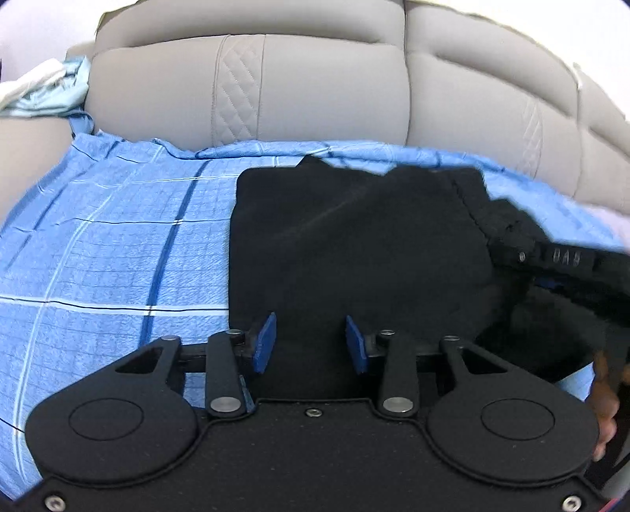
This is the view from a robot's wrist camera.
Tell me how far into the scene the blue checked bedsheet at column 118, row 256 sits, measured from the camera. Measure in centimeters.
Approximately 21.0 cm.
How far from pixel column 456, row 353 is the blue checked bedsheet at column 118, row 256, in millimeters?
About 249 mm apart.
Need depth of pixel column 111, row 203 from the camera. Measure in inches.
It's roughly 11.0 in from the lens.
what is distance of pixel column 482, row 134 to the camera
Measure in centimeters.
It's roughly 52.8 cm from the lens.
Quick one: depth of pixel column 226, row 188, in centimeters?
I'd say 32.5 cm.
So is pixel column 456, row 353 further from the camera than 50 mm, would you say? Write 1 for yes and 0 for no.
1
